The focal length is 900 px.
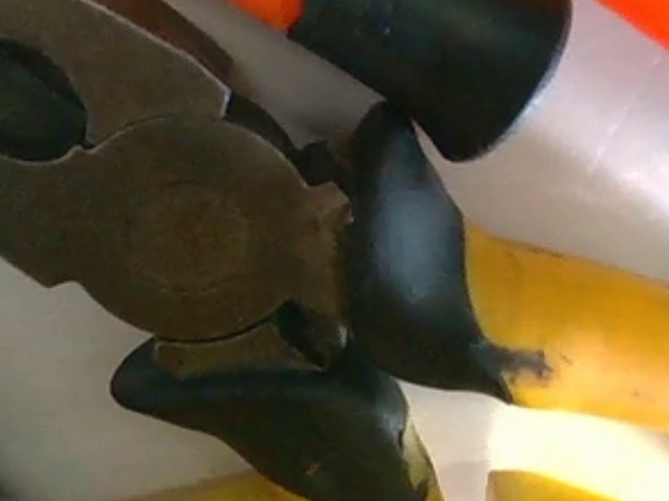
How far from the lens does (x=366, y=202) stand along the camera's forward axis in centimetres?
6.8

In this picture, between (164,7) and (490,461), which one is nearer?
(164,7)

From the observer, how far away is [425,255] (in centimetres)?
6.8

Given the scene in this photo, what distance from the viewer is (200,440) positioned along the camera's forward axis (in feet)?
0.30

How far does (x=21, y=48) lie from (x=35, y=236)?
0.57 inches

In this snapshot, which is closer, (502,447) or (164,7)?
(164,7)

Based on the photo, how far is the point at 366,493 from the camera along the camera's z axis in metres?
0.08

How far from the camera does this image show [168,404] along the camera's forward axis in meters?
0.07

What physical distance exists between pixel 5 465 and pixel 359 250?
4.5 centimetres

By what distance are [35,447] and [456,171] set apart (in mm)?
48

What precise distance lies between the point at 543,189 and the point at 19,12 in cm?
4.6

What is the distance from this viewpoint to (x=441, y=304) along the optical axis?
69 mm

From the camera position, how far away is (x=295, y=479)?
0.258 ft

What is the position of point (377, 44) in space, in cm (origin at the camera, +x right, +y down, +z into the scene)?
(0.3, -1.5, 6.3)

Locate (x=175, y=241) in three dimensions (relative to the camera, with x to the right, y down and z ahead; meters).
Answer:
(-0.012, -0.001, 0.070)

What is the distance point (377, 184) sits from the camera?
0.07m

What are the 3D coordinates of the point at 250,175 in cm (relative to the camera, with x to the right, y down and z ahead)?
(-0.6, -0.6, 6.8)

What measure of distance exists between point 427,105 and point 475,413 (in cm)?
3.9

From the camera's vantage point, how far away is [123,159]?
0.221ft

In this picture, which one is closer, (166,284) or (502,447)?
(166,284)

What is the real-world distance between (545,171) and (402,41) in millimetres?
24
